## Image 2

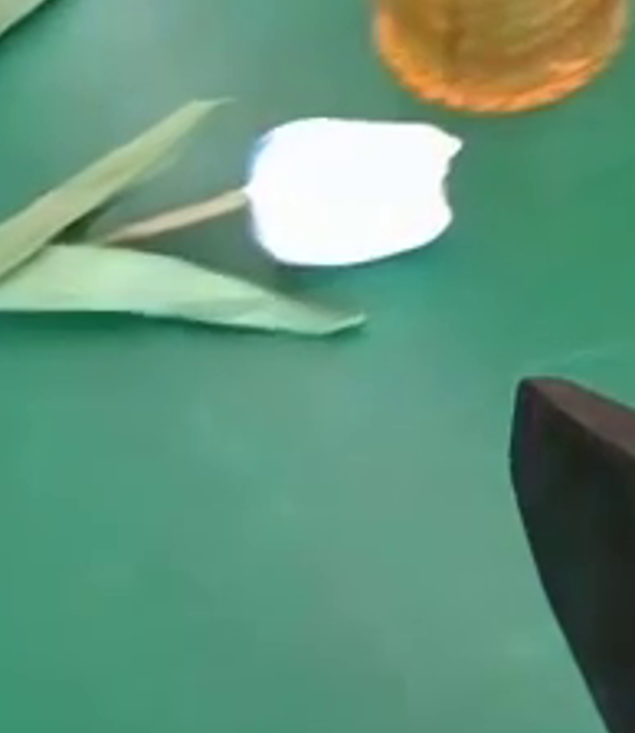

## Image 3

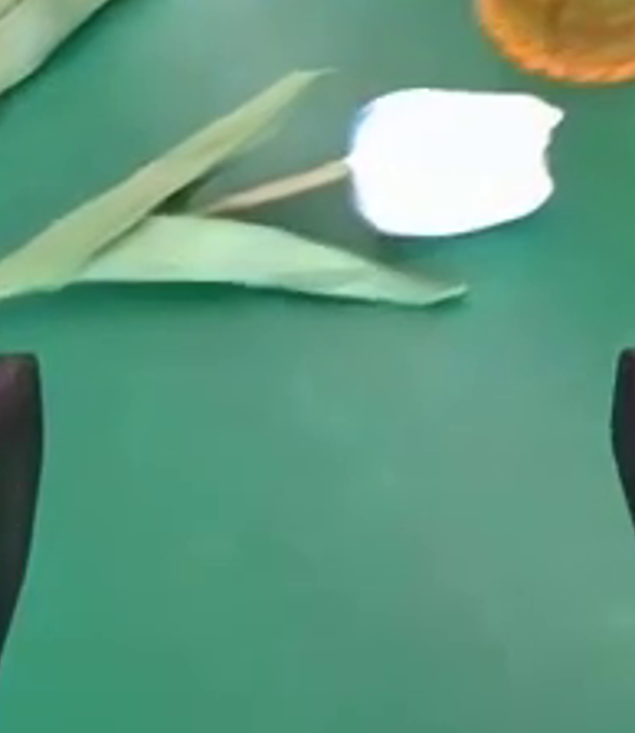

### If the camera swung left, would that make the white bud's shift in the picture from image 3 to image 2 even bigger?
no

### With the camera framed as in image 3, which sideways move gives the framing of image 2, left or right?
right

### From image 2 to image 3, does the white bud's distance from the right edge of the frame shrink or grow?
shrink

